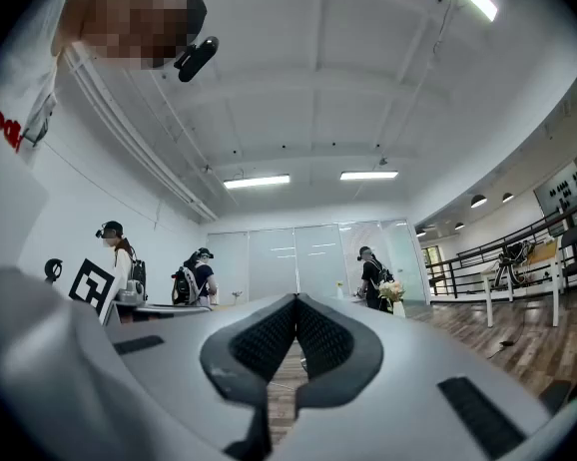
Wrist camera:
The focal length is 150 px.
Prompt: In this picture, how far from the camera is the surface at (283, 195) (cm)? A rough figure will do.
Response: 397

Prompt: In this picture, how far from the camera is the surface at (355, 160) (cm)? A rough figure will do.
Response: 307

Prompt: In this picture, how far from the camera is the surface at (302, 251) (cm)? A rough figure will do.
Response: 343

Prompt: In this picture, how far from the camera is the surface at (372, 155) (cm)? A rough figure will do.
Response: 288

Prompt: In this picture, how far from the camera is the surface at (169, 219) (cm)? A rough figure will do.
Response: 273

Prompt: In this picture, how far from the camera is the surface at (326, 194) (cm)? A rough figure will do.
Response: 390

